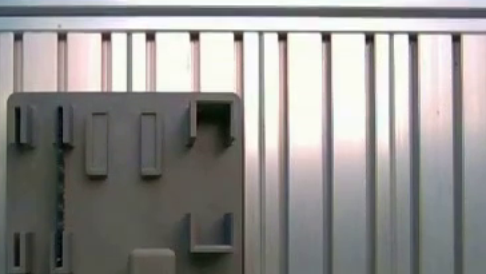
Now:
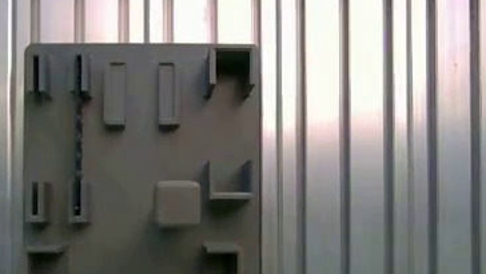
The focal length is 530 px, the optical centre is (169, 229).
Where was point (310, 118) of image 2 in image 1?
[292, 167]
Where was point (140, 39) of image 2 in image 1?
[123, 87]
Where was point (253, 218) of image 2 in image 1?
[234, 269]
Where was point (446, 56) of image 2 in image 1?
[429, 104]
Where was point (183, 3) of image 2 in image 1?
[166, 50]
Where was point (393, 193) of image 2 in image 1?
[375, 240]
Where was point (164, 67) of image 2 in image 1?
[147, 117]
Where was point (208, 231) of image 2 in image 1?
out of view
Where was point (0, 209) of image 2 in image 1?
out of view
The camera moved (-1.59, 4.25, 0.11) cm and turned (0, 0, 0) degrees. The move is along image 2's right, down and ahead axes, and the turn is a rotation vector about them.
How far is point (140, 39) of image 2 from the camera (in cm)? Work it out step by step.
Same point in image 1: (123, 87)
Lens distortion: small
Without the rotation = (123, 87) rotated by (0, 0, 0) degrees = (123, 87)
Disparity in y = 87 - 39 = 48 px
Pixels from centre = 87 - 229 = -142 px
Depth = (focal length * move down - pixels from centre * move ahead) / disparity = (530 * 4.25 - (-142) * 0.11) / 48 = (2252.5 - (-15.62)) / 48 = 2268.12 / 48 = 47.3 cm
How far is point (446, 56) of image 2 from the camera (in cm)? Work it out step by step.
Same point in image 1: (429, 104)
Lens distortion: small
Without the rotation = (429, 104) rotated by (0, 0, 0) degrees = (429, 104)
Disparity in y = 104 - 56 = 48 px
Pixels from centre = 104 - 229 = -125 px
Depth = (focal length * move down - pixels from centre * move ahead) / disparity = (530 * 4.25 - (-125) * 0.11) / 48 = (2252.5 - (-13.75)) / 48 = 2266.25 / 48 = 47.2 cm
